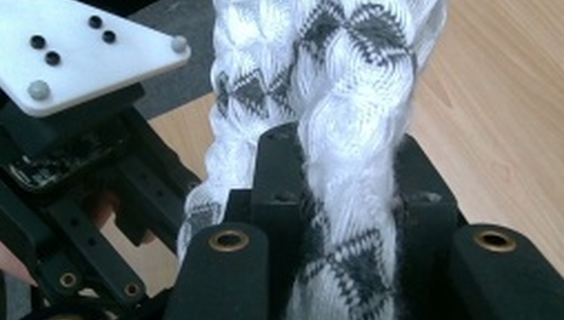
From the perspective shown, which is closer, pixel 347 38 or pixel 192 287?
pixel 192 287

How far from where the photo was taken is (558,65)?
431 millimetres

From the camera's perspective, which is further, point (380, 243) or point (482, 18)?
point (482, 18)

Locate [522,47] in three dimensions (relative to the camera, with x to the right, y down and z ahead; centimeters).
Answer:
(22.8, -10.6, 44.5)

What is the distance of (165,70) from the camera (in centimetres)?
16.7

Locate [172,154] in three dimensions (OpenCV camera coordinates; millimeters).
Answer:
(-50, -3, 221)

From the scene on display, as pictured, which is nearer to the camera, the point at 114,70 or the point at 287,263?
the point at 287,263

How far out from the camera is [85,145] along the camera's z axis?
0.637 ft

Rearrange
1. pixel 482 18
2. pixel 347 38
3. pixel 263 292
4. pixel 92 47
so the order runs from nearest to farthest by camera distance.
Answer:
1. pixel 263 292
2. pixel 347 38
3. pixel 92 47
4. pixel 482 18

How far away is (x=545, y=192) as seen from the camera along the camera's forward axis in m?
0.386

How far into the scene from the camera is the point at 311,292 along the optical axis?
0.076 m

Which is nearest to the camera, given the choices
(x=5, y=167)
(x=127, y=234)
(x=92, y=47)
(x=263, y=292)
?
(x=263, y=292)

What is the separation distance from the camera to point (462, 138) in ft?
1.377

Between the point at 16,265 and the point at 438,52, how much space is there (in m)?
0.396

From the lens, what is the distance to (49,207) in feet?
0.596

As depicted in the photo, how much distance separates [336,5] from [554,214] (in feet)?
1.197

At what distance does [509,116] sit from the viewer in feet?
1.375

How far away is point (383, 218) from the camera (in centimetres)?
7.7

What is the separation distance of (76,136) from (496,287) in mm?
170

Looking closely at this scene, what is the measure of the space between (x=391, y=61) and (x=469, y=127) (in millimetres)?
373

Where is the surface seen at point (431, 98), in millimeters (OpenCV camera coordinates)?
(139, -57, 442)

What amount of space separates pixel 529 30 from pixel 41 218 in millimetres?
450

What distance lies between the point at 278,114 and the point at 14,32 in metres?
0.094
